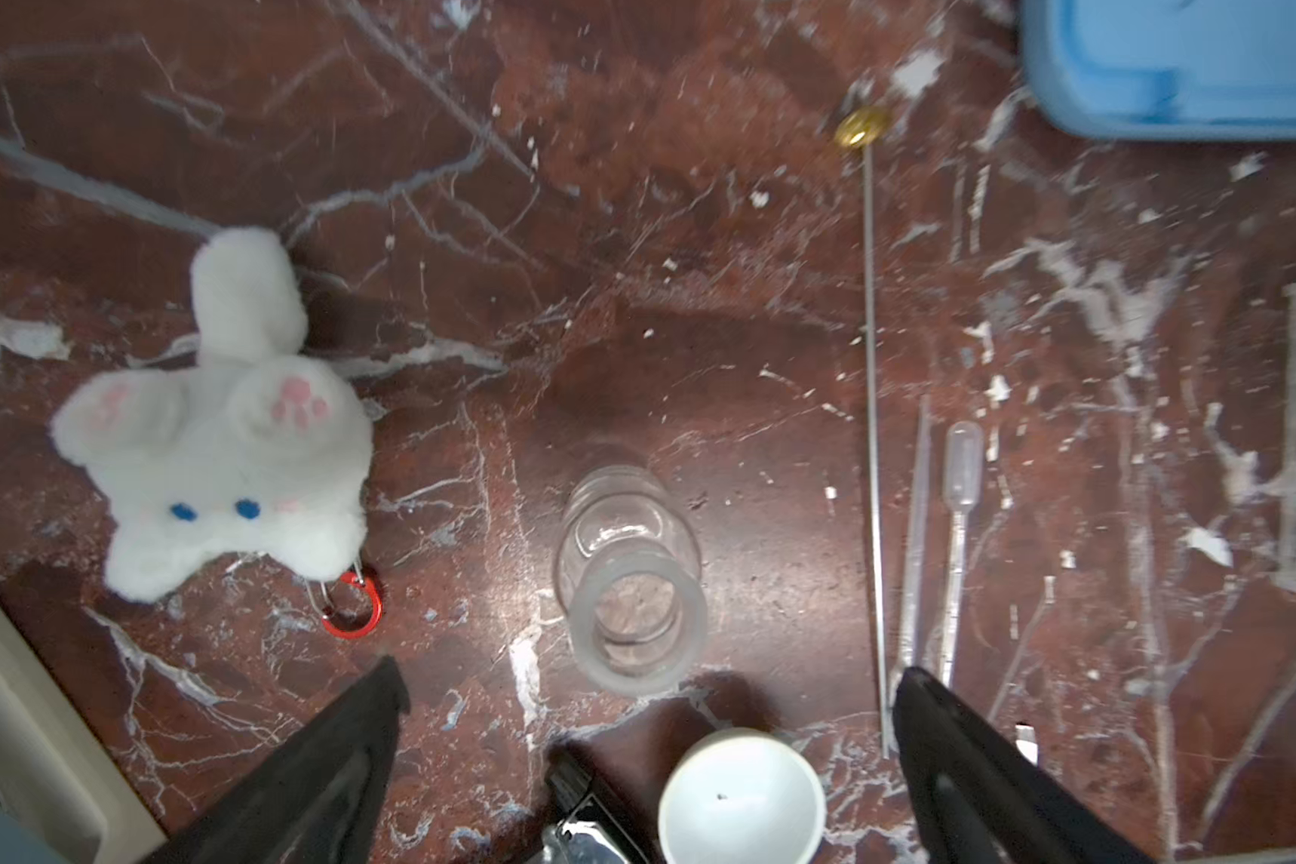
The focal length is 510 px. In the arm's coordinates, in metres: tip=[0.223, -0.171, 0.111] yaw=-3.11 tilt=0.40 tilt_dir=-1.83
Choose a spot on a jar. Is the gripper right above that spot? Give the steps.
Jar: at (629, 570)
Where the gripper would land: (606, 523)
Gap right in the image ≈ 0.000 m
Gap up in the image ≈ 0.012 m (measured in the arm's xy plane; from this camera angle, the point appears below the landing spot)
Image right, in the arm's axes = (cos(yaw), sin(yaw)) = (cos(-3.11), sin(-3.11)) = (-1.000, -0.032)
Image up, in the arm's axes = (-sin(yaw), cos(yaw)) = (0.032, -1.000)
Move = gap right * image right + gap up * image up = 0.000 * (-1.000, -0.032) + 0.012 * (0.032, -1.000) = (0.000, -0.012) m
New position = tip + move = (0.223, -0.171) + (0.000, -0.012) = (0.223, -0.183) m
Length of the move = sqrt(0.000^2 + (-0.012)^2) = 0.012 m
Lined up (within 0.02 m)? 0.012 < 0.02, so yes
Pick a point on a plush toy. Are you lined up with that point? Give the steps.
Plush toy: at (222, 444)
Where the gripper would land: (606, 523)
Gap right in the image ≈ -0.110 m
Gap up in the image ≈ 0.037 m
Image right, in the arm's axes = (cos(yaw), sin(yaw)) = (cos(-3.11), sin(-3.11)) = (-1.000, -0.032)
Image up, in the arm's axes = (-sin(yaw), cos(yaw)) = (0.032, -1.000)
Move = gap right * image right + gap up * image up = -0.110 * (-1.000, -0.032) + 0.037 * (0.032, -1.000) = (0.111, -0.033) m
New position = tip + move = (0.223, -0.171) + (0.111, -0.033) = (0.334, -0.204) m
Length of the move = sqrt(0.111^2 + (-0.033)^2) = 0.116 m
Lined up (within 0.02 m)? 0.116 >= 0.02, so no
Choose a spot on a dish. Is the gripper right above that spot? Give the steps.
Dish: at (737, 798)
Where the gripper would land: (606, 523)
Gap right in the image ≈ 0.052 m
Gap up in the image ≈ -0.112 m
Image right, in the arm's axes = (cos(yaw), sin(yaw)) = (cos(-3.11), sin(-3.11)) = (-1.000, -0.032)
Image up, in the arm's axes = (-sin(yaw), cos(yaw)) = (0.032, -1.000)
Move = gap right * image right + gap up * image up = 0.052 * (-1.000, -0.032) + (-0.112) * (0.032, -1.000) = (-0.056, 0.110) m
New position = tip + move = (0.223, -0.171) + (-0.056, 0.110) = (0.167, -0.061) m
Length of the move = sqrt((-0.056)^2 + 0.110^2) = 0.123 m
Lined up (within 0.02 m)? 0.123 >= 0.02, so no
